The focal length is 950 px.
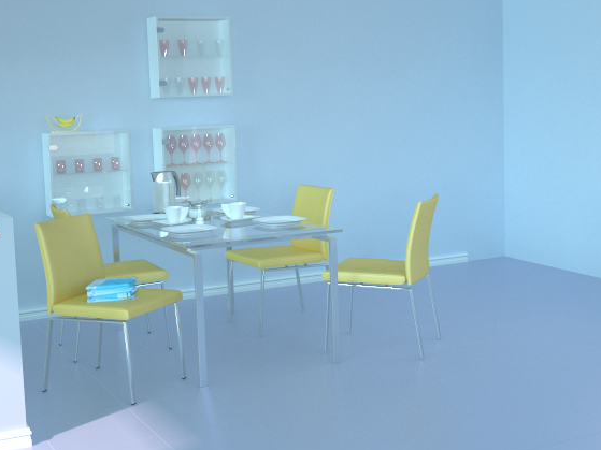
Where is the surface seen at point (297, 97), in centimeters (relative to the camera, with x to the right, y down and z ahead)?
(-2, -79, 586)

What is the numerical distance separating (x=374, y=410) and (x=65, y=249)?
1.44 m

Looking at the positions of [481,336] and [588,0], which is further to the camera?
[588,0]

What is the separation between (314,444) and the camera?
128 inches

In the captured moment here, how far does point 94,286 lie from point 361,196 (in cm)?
265

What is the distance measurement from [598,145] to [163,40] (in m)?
2.68

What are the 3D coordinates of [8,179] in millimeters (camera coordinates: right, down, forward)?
(-1577, -244, 5112)

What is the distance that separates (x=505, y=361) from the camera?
13.7ft

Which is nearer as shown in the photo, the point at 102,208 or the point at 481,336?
the point at 481,336

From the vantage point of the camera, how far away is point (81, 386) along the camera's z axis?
399cm

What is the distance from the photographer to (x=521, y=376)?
12.9 ft

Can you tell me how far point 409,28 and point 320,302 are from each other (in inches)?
77.3

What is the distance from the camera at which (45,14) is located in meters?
5.11

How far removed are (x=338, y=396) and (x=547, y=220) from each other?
3.03 m

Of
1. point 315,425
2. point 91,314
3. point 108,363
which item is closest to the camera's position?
point 315,425

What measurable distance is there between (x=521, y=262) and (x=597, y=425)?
3208mm

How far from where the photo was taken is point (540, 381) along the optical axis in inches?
152

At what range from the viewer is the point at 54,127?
205 inches

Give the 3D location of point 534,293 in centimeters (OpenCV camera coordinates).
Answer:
(134, 39, 550)

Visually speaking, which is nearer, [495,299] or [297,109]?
[495,299]

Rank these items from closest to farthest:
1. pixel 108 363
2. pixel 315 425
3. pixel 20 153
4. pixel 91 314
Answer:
pixel 315 425
pixel 91 314
pixel 108 363
pixel 20 153

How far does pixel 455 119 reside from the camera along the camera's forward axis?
21.1 ft

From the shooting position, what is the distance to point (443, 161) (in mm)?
6426
